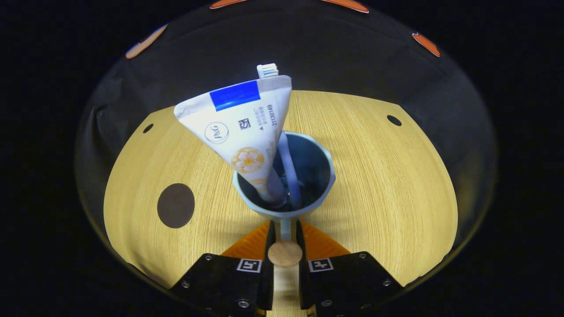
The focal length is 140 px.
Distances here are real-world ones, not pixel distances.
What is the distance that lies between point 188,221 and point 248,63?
414 millimetres

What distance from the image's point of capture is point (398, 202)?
0.17 metres

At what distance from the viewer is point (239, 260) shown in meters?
0.07

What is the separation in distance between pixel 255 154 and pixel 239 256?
0.269 feet

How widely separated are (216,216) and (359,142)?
0.956 feet

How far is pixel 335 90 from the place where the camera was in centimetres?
36.6

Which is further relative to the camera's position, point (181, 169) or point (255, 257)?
point (181, 169)

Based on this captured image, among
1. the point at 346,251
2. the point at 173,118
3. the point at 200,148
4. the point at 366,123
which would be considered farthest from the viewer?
the point at 173,118

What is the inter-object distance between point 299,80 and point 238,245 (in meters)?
0.43

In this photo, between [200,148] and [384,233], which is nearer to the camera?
[384,233]

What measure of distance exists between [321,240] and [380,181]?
0.563 ft

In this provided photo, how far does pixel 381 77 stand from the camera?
26.7 cm

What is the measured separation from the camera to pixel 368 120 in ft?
0.97

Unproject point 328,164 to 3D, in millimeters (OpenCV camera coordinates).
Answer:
(36, 2, 109)

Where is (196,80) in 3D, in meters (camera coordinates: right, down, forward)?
(-0.262, -0.283, 0.296)

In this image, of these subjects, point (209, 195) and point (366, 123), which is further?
point (366, 123)

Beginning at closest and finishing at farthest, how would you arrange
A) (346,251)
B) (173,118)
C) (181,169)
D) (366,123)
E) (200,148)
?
(346,251)
(181,169)
(200,148)
(366,123)
(173,118)

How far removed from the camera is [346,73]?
289mm

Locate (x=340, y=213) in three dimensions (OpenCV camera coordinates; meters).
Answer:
(0.079, 0.080, 0.172)

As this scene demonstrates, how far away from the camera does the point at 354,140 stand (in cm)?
25.4

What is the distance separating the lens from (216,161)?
0.745 ft

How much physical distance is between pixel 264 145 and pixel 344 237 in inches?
6.87

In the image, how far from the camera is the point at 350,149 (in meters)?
0.24
